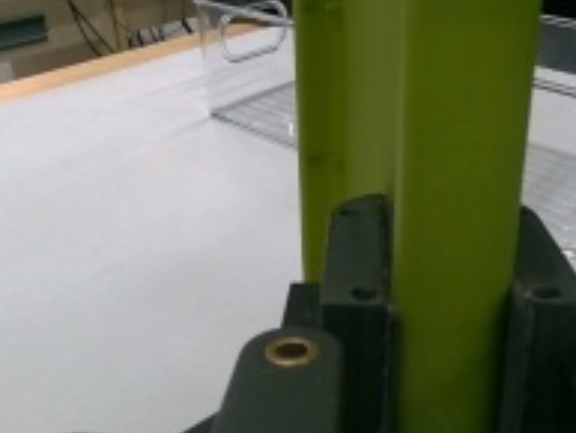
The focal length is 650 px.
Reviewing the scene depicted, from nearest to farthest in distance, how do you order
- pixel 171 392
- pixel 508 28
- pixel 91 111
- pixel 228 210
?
pixel 508 28 < pixel 171 392 < pixel 228 210 < pixel 91 111

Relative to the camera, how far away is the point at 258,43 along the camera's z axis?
0.359m

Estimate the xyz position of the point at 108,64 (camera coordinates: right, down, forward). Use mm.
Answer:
(-145, -126, 552)

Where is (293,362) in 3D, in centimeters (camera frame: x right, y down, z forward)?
(0.1, 1.5, 6.6)

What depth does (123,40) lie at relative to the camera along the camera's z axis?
1.687 meters

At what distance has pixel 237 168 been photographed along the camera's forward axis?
35.4cm

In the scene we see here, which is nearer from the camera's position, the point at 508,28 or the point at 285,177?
the point at 508,28

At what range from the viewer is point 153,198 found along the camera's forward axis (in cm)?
32.9

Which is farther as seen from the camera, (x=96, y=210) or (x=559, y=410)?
(x=96, y=210)

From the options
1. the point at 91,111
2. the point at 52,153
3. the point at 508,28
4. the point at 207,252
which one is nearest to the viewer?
the point at 508,28

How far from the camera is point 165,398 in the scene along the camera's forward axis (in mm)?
213

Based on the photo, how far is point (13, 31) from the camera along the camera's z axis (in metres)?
1.495

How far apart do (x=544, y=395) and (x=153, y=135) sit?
0.346 metres

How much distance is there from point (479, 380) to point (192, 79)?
42.9cm

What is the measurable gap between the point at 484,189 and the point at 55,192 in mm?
304

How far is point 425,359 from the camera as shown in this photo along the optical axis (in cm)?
7.4

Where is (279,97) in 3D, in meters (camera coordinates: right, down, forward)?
(-0.004, -0.067, 0.366)

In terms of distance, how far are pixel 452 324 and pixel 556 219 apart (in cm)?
22.7

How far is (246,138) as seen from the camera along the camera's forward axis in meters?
0.386

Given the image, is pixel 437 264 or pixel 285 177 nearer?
pixel 437 264

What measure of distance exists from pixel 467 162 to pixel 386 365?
0.025 meters

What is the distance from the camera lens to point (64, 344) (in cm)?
23.9
